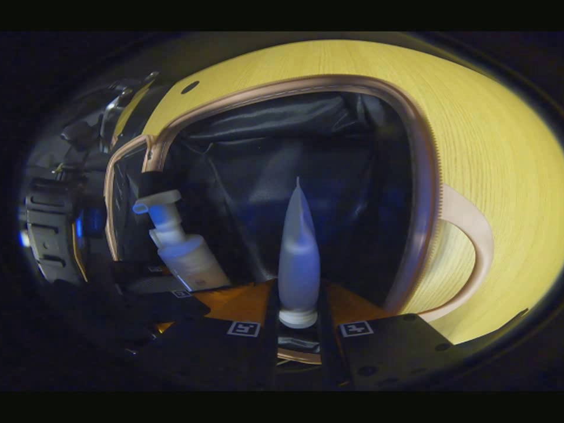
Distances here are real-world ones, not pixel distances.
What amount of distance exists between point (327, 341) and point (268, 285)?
8.1cm

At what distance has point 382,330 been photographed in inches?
2.15

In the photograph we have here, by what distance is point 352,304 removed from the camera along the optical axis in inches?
3.67

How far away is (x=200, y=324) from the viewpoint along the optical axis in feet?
0.211

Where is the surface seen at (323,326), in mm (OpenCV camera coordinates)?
(21, 68, 72)

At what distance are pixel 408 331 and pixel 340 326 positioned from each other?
3.8cm

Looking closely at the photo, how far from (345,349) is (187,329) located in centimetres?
7.5

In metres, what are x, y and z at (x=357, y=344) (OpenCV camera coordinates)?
(0.032, 0.065, 0.049)

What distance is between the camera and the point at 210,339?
5.3 cm

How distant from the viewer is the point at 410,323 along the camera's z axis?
0.052m

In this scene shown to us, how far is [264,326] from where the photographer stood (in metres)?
0.071

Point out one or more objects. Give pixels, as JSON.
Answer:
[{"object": "open yellow suitcase", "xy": [505, 176]}, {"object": "tube", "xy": [298, 258]}]

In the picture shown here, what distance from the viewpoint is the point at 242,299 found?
106 mm

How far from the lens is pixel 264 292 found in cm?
11.8
